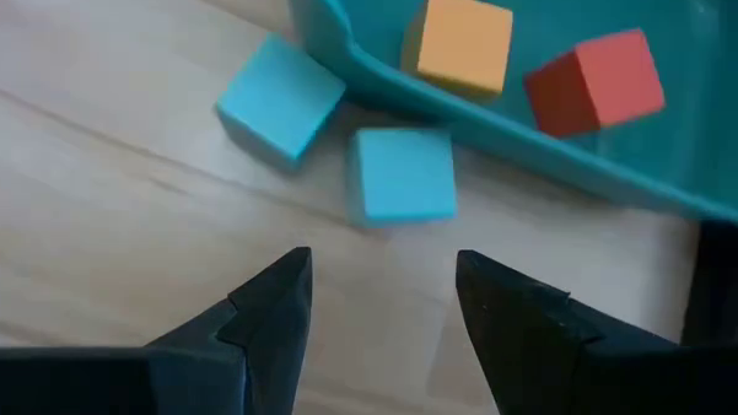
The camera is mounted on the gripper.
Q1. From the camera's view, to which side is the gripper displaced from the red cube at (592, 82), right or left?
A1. left

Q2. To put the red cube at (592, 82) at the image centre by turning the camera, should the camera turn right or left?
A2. right

